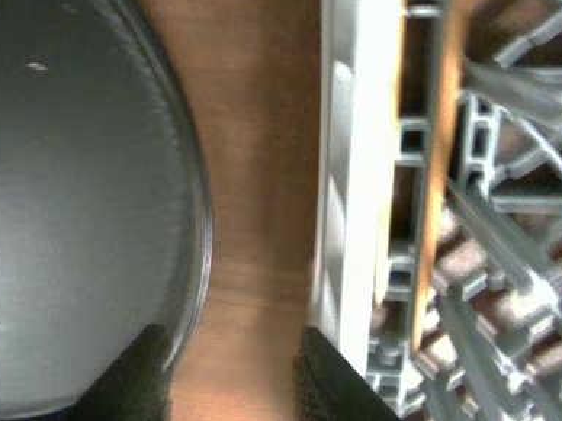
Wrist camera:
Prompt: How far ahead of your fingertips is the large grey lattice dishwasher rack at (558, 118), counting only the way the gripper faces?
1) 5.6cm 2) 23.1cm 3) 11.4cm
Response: 1)

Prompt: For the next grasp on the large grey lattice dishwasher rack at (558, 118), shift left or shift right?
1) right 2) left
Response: 1)

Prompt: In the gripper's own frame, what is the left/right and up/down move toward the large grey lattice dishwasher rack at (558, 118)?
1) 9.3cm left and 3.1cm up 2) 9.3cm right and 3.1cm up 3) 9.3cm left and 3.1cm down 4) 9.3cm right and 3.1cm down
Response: 2)

